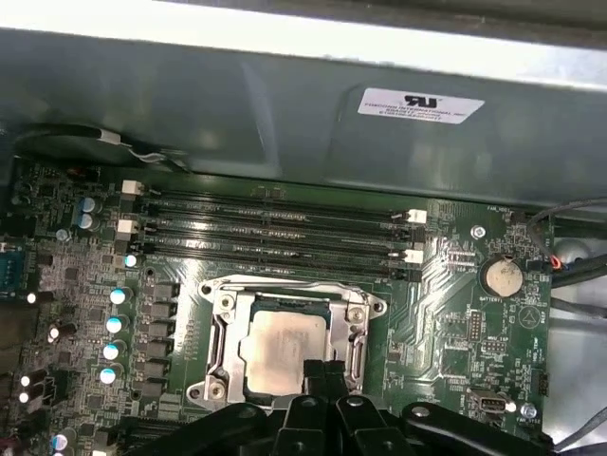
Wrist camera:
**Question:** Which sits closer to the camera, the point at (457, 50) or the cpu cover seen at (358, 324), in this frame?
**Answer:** the point at (457, 50)

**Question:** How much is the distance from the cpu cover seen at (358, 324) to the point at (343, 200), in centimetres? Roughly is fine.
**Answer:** 7 centimetres

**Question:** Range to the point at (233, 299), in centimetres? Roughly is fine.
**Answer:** 20 centimetres

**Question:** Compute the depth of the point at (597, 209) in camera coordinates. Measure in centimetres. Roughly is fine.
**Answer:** 20 centimetres

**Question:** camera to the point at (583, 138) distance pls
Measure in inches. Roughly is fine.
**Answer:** 4 inches

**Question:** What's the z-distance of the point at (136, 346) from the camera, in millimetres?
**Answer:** 202 millimetres

